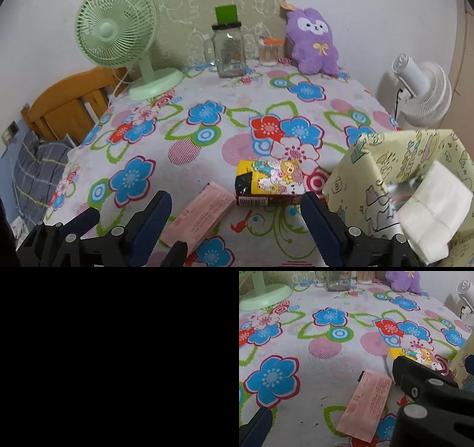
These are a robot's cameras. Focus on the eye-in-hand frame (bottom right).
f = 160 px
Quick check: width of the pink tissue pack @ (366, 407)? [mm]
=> 39mm
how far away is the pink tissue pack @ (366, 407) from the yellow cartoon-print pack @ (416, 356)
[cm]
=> 10.1cm
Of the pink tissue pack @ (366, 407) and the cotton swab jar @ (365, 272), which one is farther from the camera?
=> the cotton swab jar
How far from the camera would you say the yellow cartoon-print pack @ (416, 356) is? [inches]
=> 7.6in
